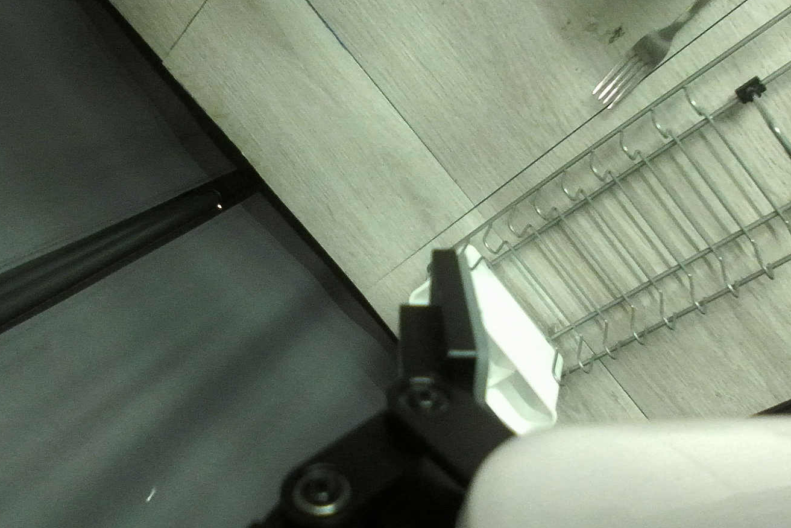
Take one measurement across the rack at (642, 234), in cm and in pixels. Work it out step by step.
Real size ≈ 16.6 cm
Edge pixels: (668, 91), (788, 262)
Apparent size = sqrt((788 - 668)^2 + (262 - 91)^2) = 209 px
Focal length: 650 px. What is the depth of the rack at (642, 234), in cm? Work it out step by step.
Depth = focal length * real size / apparent size = 650 * 16.6 / 209 = 51.6 cm
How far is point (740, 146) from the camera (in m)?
0.495
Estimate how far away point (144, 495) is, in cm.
46.6
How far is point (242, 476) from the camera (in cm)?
52.2
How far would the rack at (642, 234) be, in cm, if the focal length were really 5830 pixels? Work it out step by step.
Depth = focal length * real size / apparent size = 5830 * 16.6 / 209 = 463.1 cm
